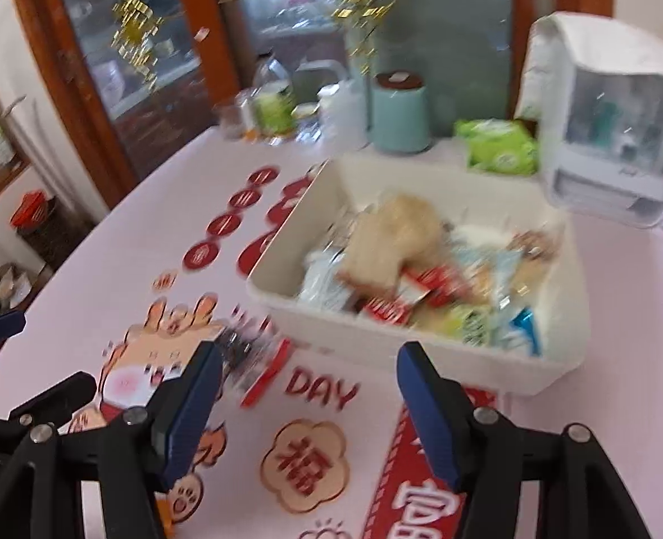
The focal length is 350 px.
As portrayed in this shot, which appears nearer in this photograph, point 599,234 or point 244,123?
point 599,234

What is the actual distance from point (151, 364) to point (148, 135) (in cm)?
123.4

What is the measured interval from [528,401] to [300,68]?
0.67 metres

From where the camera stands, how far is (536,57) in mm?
388

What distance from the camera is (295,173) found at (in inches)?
22.37

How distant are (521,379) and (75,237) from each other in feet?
5.28

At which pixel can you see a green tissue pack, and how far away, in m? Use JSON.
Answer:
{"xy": [496, 146], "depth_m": 0.470}

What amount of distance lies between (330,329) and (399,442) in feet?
0.40

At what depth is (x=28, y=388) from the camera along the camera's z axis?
32.4 cm

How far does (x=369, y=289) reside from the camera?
318mm

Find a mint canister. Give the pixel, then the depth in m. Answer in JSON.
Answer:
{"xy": [401, 112], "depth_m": 0.513}

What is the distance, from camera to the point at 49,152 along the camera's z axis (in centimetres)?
105.7

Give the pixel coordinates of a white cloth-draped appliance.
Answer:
(612,135)

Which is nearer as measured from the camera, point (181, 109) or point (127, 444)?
point (127, 444)

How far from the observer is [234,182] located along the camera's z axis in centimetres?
57.8

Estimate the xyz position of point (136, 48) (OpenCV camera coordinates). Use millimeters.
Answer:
(-523, -602, 680)

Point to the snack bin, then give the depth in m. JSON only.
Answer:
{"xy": [444, 353], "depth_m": 0.256}

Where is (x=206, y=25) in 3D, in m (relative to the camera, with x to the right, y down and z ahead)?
(-0.259, -0.521, 0.561)

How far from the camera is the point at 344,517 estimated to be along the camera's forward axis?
9.10 inches

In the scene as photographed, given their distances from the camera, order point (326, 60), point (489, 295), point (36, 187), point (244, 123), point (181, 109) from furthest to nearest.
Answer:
point (181, 109) → point (36, 187) → point (244, 123) → point (326, 60) → point (489, 295)

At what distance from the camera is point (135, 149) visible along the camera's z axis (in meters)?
1.11
